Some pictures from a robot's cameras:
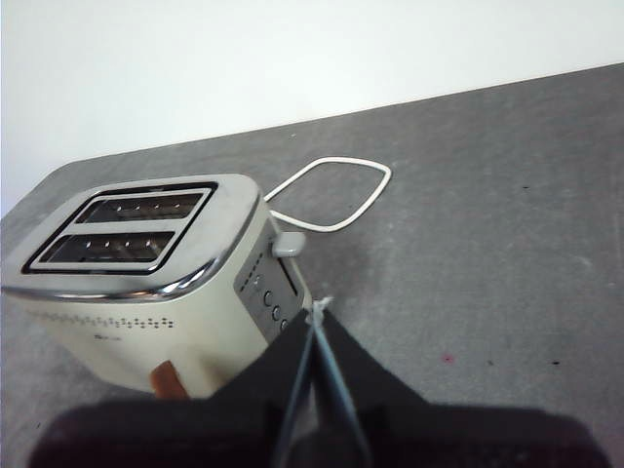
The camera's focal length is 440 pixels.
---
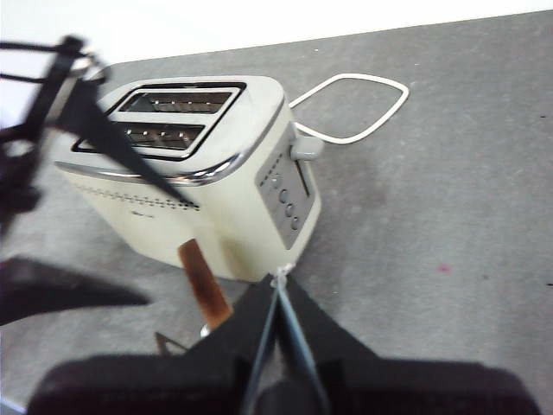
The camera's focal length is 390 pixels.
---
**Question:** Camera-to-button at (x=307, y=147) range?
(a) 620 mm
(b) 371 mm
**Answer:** (b) 371 mm

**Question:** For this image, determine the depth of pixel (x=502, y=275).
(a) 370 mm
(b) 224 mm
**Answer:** (a) 370 mm

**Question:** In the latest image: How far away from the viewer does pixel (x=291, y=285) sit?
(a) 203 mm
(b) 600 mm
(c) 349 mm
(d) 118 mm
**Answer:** (d) 118 mm

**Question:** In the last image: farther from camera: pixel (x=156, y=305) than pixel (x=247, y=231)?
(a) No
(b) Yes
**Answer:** (b) Yes

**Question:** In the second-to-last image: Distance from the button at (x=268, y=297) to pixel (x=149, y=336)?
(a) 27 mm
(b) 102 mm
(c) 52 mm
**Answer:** (b) 102 mm

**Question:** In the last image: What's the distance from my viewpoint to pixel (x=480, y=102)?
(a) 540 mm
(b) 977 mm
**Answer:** (a) 540 mm

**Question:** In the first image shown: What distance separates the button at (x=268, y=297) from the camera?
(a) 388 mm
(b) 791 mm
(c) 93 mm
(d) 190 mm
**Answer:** (a) 388 mm

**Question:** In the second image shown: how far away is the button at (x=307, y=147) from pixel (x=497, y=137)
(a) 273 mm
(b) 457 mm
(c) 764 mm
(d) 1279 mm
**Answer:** (a) 273 mm

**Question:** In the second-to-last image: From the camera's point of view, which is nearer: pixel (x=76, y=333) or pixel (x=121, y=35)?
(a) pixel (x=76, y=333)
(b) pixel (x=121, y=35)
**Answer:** (a) pixel (x=76, y=333)

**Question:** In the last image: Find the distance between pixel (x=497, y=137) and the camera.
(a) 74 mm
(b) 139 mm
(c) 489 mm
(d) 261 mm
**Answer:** (c) 489 mm

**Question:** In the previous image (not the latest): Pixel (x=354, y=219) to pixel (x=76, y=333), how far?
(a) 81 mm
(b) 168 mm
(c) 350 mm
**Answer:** (c) 350 mm

